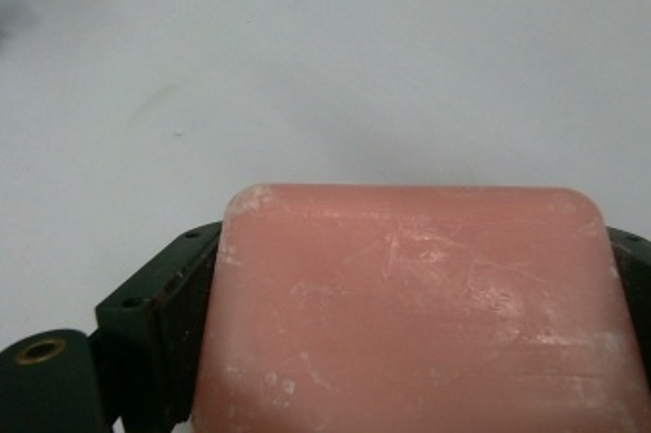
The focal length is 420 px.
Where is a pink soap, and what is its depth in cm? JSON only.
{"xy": [420, 330], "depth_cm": 6.8}
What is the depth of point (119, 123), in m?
0.139
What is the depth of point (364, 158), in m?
0.131
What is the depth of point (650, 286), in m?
0.074
